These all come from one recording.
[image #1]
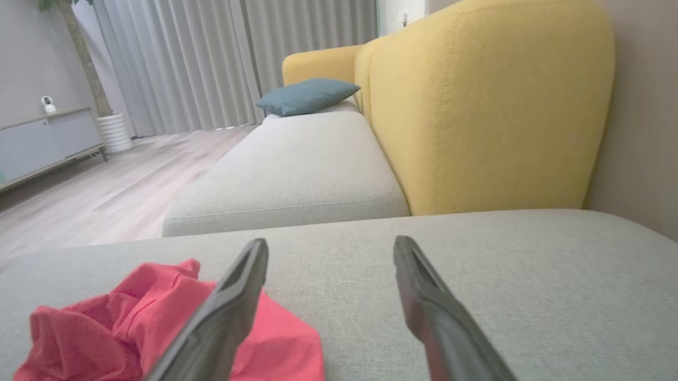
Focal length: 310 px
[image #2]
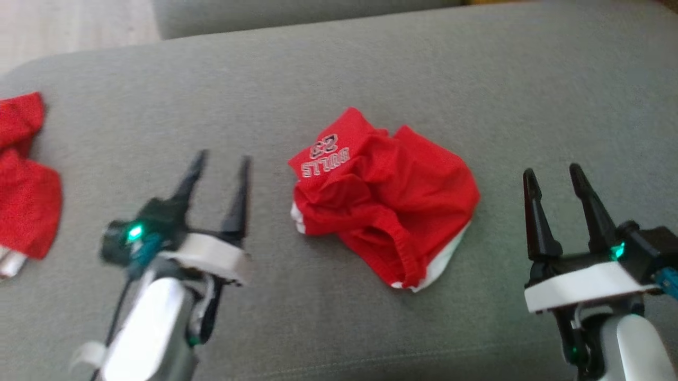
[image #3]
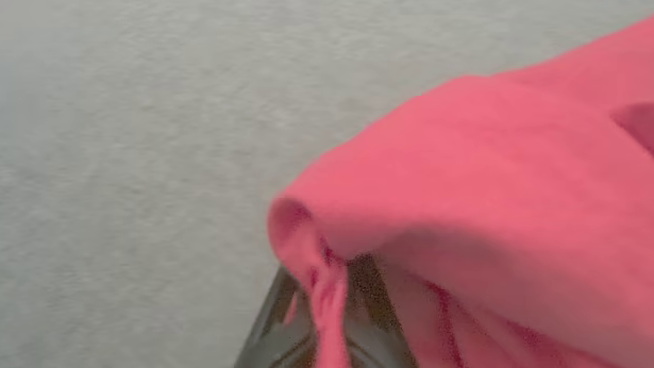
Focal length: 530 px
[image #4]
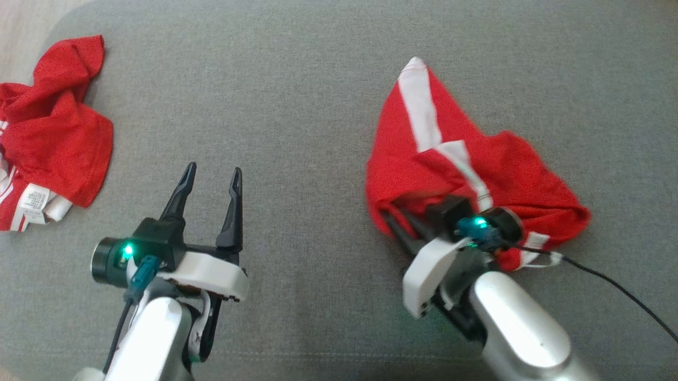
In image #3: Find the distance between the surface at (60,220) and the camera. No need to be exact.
19cm
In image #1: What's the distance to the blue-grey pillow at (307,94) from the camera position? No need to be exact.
175cm
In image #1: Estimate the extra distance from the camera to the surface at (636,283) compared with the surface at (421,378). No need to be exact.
8cm
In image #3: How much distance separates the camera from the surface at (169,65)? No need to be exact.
24cm
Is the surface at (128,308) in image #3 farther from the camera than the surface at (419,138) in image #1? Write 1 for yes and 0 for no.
0
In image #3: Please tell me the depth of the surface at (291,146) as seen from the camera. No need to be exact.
20cm
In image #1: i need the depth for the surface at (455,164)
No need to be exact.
57cm
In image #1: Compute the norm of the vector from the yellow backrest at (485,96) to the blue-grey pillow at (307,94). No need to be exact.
135cm
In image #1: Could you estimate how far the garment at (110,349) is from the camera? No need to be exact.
19cm
